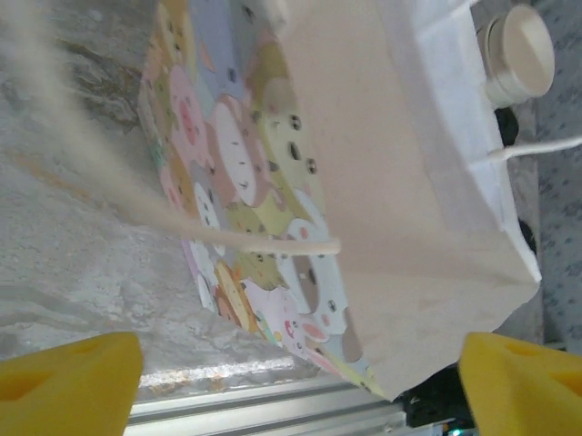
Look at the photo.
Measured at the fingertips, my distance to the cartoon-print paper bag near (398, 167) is 7.5 inches.
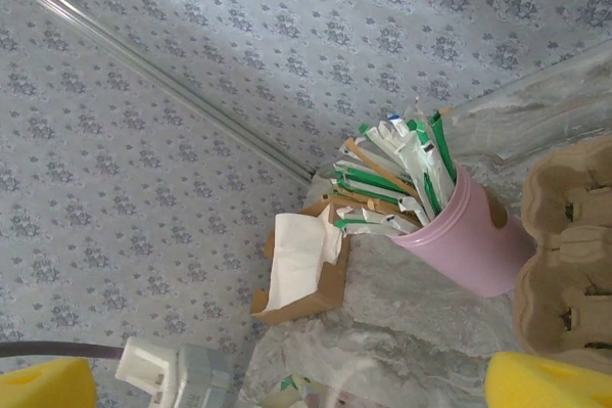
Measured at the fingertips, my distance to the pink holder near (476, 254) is 14.9 inches.
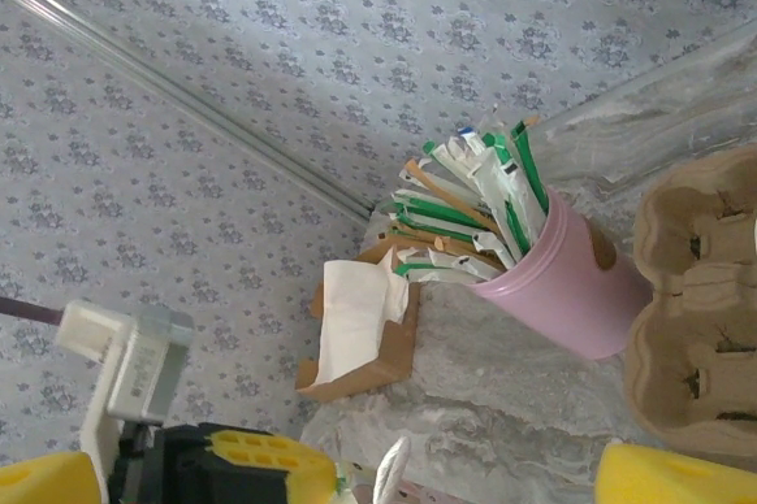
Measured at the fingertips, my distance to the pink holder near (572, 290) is 14.2 inches.
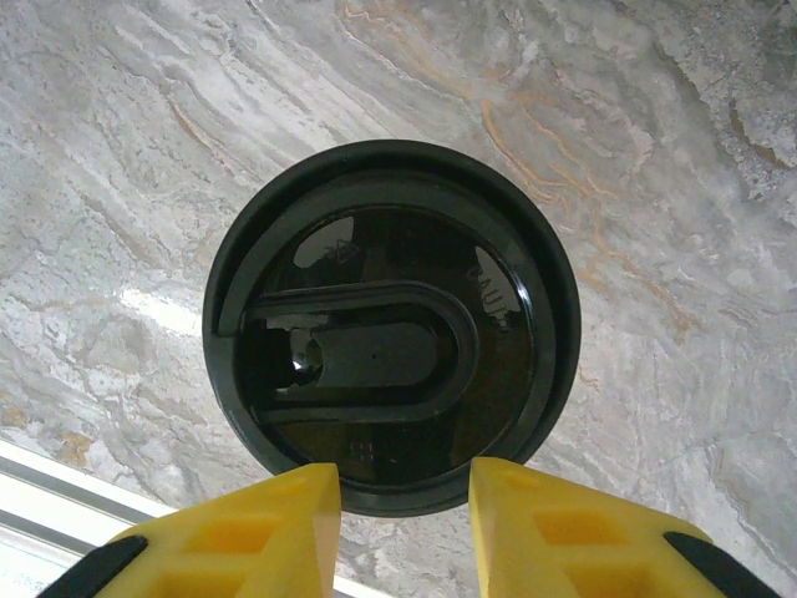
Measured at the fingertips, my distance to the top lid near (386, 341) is 1.1 inches.
